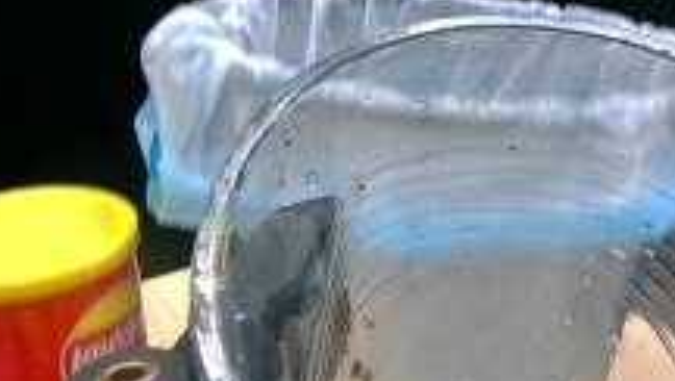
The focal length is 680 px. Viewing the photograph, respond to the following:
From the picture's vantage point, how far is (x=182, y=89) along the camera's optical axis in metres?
0.244

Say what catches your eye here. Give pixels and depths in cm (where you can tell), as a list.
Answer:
- red chip can (26,307): 23.4 cm
- lined bin (270,45)
- ribbed cup (551,307): 13.6 cm

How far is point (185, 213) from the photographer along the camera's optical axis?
251 millimetres

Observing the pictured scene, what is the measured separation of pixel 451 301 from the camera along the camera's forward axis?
0.453 ft

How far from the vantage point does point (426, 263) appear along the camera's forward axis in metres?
0.134

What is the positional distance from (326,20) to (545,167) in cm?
28.4

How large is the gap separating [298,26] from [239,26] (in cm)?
5.5

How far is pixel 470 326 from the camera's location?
139 millimetres

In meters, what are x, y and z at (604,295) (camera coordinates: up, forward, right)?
(-0.021, 0.129, 0.053)

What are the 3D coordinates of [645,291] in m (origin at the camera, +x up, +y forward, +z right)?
(-0.019, 0.121, 0.058)

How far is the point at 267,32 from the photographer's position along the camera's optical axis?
35.3 cm

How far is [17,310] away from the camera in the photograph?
0.234m

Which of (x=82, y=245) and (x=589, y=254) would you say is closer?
(x=589, y=254)

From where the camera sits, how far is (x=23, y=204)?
276mm

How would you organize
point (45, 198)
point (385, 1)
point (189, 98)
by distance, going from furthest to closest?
point (385, 1), point (45, 198), point (189, 98)

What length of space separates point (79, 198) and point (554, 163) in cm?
21.1

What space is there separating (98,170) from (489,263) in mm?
1277

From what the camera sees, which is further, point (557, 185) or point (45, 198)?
point (45, 198)
